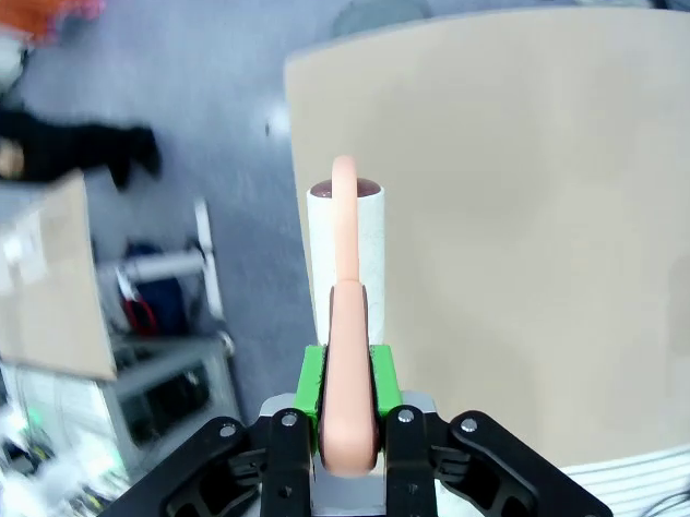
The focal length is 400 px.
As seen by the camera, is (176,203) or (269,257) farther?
(176,203)

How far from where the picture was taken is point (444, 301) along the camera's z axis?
1.546 ft

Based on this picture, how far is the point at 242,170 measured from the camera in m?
1.567

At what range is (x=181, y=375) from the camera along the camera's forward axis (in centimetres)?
146.5

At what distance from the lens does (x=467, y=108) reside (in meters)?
0.440

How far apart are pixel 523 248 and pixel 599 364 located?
0.589 feet

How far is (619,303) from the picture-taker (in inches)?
15.56

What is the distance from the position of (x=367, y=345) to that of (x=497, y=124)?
386mm

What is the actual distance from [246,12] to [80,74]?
1.336 metres

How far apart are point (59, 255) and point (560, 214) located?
129.2cm

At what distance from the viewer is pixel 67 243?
3.260 ft

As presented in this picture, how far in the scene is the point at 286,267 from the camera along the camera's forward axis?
153.4 centimetres

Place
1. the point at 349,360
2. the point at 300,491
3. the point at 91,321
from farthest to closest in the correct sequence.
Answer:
the point at 91,321
the point at 349,360
the point at 300,491

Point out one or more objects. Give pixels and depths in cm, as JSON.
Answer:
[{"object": "roller", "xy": [346, 241], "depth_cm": 18.5}]

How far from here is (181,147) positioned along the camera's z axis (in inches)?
65.86

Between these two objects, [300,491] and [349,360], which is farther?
[349,360]

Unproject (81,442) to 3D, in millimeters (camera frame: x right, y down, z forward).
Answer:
(-954, 662, 1101)

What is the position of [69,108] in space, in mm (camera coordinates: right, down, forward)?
(-1787, -984, 2008)
